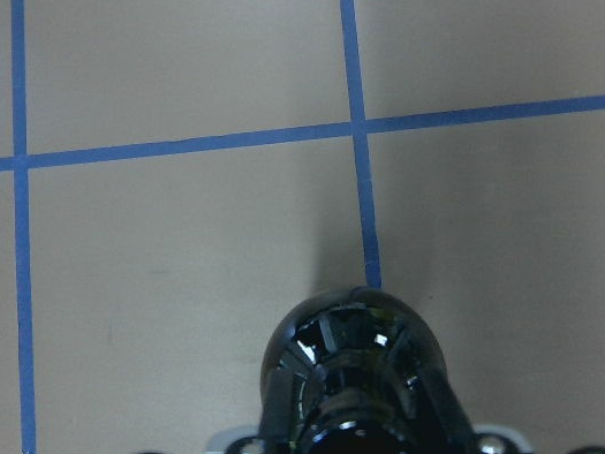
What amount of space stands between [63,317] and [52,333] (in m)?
0.01

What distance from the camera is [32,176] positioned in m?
0.38

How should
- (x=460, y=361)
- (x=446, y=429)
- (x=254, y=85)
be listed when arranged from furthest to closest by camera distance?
(x=254, y=85) > (x=460, y=361) > (x=446, y=429)

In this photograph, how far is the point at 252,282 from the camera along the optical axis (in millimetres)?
363

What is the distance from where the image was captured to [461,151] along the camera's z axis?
1.176 ft

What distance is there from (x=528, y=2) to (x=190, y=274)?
0.985ft

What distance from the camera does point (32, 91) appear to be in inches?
15.15

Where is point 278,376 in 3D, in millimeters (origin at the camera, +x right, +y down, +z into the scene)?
(-7, 43, 155)

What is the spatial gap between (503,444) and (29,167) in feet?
1.21

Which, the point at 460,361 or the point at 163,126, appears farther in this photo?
the point at 163,126

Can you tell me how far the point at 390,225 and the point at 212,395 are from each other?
164mm

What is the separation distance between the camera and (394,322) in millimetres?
193

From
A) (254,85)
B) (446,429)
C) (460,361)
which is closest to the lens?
(446,429)

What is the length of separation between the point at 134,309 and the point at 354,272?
0.499ft

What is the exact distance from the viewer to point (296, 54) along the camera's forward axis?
1.220 ft

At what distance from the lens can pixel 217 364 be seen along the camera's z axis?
1.187 feet

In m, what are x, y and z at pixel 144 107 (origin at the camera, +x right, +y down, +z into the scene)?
(-0.112, -0.085, 0.378)

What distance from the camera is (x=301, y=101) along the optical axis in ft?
1.21

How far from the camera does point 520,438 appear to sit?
0.34 m

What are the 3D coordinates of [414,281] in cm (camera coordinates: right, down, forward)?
(7.5, 3.6, 35.5)

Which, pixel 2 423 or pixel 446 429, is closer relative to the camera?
pixel 446 429

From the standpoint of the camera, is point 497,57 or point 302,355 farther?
point 497,57

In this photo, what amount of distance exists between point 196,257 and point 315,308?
0.601ft
